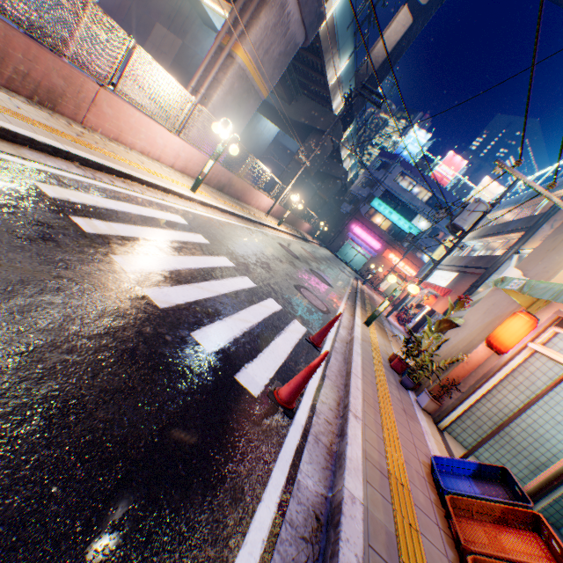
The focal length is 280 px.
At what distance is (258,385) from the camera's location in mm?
3363

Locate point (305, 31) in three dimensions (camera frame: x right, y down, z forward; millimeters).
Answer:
(1090, -11280, 12688)

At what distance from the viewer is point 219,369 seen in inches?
123

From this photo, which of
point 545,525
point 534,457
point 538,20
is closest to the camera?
point 545,525

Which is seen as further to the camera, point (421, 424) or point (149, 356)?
point (421, 424)

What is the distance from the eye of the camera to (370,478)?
2971 millimetres

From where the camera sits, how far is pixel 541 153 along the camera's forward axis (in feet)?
242

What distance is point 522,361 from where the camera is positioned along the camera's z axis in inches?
215

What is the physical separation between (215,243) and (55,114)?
4223 mm

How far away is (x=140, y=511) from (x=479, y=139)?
102 metres

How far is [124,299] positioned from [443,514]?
441cm

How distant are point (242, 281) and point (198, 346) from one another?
282 cm

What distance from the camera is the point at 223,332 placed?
380cm

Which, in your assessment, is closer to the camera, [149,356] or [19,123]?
[149,356]

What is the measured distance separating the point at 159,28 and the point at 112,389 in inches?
1192

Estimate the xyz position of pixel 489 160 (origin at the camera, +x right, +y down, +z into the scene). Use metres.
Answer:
(56.91, -33.09, 77.00)

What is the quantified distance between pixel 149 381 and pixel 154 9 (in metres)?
31.3

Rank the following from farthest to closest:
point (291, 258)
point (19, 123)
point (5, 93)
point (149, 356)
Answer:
1. point (291, 258)
2. point (5, 93)
3. point (19, 123)
4. point (149, 356)

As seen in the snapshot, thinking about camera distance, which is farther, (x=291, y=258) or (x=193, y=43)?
(x=193, y=43)

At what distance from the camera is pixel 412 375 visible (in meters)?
6.70

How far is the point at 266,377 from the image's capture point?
3.61 meters

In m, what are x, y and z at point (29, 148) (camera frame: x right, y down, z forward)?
(-3.93, -2.08, 4.39)

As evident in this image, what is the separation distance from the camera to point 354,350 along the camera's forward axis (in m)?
6.53
